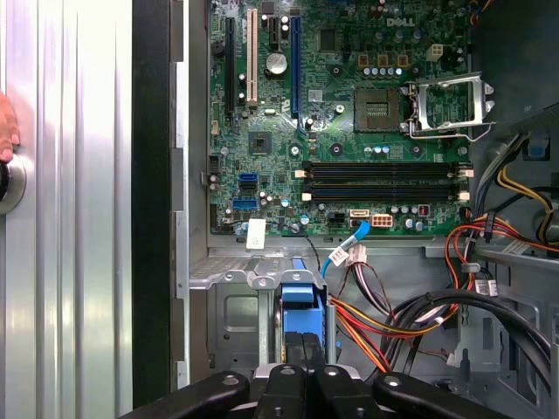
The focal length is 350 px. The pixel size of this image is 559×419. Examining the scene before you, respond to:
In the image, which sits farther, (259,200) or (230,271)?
(259,200)

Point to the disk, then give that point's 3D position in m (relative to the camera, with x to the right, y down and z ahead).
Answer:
[301, 301], at (0.012, 0.047, 0.186)

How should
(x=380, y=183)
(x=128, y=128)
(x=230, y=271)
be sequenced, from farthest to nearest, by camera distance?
(x=128, y=128) > (x=380, y=183) > (x=230, y=271)

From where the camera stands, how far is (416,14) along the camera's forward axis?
1.061 feet

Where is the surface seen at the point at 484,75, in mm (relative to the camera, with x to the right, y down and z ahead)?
(186, -126, 309)

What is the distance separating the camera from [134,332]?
0.168 meters

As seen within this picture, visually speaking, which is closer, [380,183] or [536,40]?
[536,40]

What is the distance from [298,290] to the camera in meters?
0.180

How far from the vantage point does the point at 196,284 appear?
0.621ft

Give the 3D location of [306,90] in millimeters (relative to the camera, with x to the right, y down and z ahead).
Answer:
(25, -117, 325)

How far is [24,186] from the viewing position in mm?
346

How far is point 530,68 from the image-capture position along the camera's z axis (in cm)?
25.3

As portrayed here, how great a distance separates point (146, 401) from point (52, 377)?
0.833 ft

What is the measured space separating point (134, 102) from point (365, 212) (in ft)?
0.713

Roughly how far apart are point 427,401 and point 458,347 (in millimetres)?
225

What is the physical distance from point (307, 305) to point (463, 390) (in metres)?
0.243

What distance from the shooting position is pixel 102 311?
34.6 centimetres

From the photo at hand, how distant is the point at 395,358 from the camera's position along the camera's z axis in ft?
0.910
